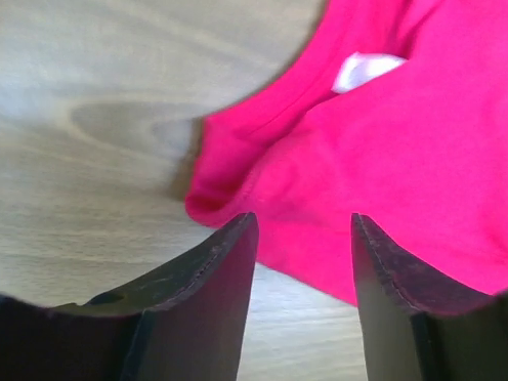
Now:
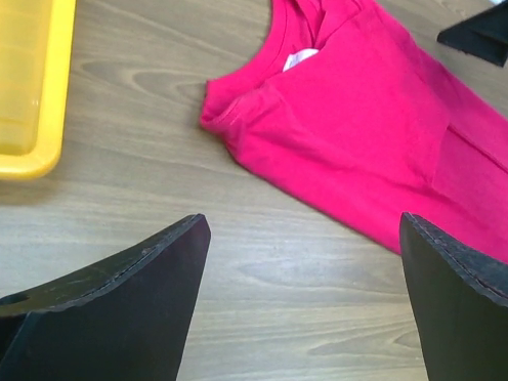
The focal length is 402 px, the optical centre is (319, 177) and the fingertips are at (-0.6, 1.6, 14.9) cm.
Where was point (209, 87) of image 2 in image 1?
[207, 133]
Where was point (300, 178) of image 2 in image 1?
[335, 270]
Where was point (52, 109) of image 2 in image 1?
out of view
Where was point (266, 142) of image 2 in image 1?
[294, 225]
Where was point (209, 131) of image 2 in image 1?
[201, 208]
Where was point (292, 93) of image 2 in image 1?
[346, 133]
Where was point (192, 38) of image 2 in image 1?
[185, 28]
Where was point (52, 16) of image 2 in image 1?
out of view
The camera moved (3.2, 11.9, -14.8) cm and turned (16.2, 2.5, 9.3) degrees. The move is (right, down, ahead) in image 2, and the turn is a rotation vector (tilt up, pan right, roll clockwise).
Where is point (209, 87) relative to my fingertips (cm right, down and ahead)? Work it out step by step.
Same point in image 1: (207, 133)
Lens distortion: small
With the camera's turn undone = (207, 133) rotated by (-16.2, -2.5, -9.3) degrees = (189, 268)
Shift in y = 268 − 87 = 181 px
Pixels from centre = 268 − 177 = 91 px
Depth = (focal length × move down − pixels from centre × move ahead) / shift = (402 × 11.9 − 91 × (-14.8)) / 181 = (4783.8 − (-1346.8)) / 181 = 6130.6 / 181 = 33.9 cm
Right of the camera = (x − centre x) × depth / focal length = (209 − 319) × 33.9 / 402 = -9.3 cm
Down from the camera = (y − centre y) × depth / focal length = (87 − 177) × 33.9 / 402 = -7.6 cm
Offset = (right, down, depth) − fingertips = (-9.3, -7.6, 33.9) − (-0.6, 1.6, 14.9) = (-8.7, -9.2, 19.0) cm
Is that point where the fingertips would close? no
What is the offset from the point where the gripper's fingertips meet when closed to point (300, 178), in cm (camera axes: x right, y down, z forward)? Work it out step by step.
Same point in image 1: (335, 270)
Lens distortion: small
With the camera's turn undone = (335, 270) rotated by (-16.2, -2.5, -9.3) degrees = (345, 398)
Shift in y = 398 − 178 = 220 px
Pixels from centre = 398 − 177 = 221 px
Depth = (focal length × move down − pixels from centre × move ahead) / shift = (402 × 11.9 − 221 × (-14.8)) / 220 = (4783.8 − (-3270.8)) / 220 = 8054.6 / 220 = 36.6 cm
Right of the camera = (x − centre x) × depth / focal length = (300 − 319) × 36.6 / 402 = -1.7 cm
Down from the camera = (y − centre y) × depth / focal length = (178 − 177) × 36.6 / 402 = 0.1 cm
Offset = (right, down, depth) − fingertips = (-1.7, 0.1, 36.6) − (-0.6, 1.6, 14.9) = (-1.1, -1.5, 21.7) cm
Is that point where the fingertips would close? no
